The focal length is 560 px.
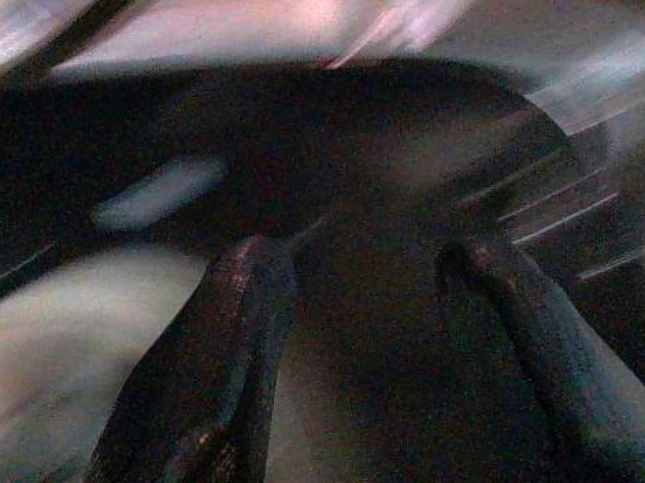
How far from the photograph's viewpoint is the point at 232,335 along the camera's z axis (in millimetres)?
71

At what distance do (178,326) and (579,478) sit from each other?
50 mm

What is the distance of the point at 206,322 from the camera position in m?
0.073

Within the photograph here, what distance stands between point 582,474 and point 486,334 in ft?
0.075

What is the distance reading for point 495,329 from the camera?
0.078 m

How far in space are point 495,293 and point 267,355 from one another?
1.29 inches

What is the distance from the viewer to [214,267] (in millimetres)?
86

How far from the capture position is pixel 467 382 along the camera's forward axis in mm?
86

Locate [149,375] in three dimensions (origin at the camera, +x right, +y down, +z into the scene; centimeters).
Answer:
(-2.1, 1.6, 6.7)

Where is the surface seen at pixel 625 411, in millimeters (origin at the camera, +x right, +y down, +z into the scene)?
(32, 18, 61)

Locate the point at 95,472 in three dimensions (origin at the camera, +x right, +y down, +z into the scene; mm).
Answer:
(-24, 24, 59)

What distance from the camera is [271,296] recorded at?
0.082 meters

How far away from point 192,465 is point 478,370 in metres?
0.042

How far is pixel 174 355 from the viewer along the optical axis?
6.9 cm

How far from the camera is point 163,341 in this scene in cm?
7.2

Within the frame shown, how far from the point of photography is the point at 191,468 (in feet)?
0.197
